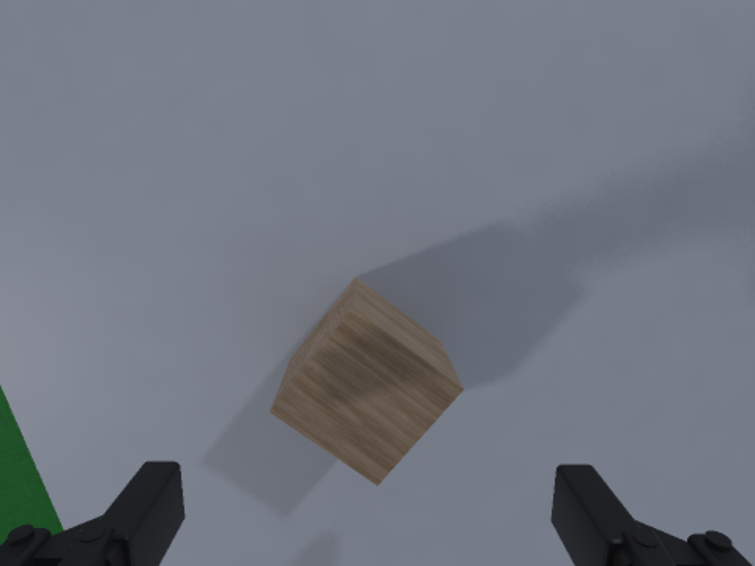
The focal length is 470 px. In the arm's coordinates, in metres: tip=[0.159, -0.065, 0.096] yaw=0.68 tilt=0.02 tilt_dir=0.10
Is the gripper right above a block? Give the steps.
Block: at (366, 383)
Going straight down, the gripper lands at: (366, 422)
Offset right in the picture ≈ 0.000 m
Offset up in the picture ≈ 0.014 m
Picture right, in the arm's axes = (cos(yaw), sin(yaw)) = (cos(0.68), sin(0.68)) = (0.778, 0.629)
Picture up, in the arm's axes = (-sin(yaw), cos(yaw)) = (-0.629, 0.778)
Move = offset right × picture right + offset up × picture up = 0.000 × (0.778, 0.629) + 0.014 × (-0.629, 0.778) = (-0.009, 0.011) m
New position = tip + move = (0.159, -0.065) + (-0.009, 0.011) = (0.150, -0.054) m
Length of the move = √((-0.009)² + 0.011²) = 0.014 m
Lined up (within 0.02 m)? 0.014 < 0.02, so yes
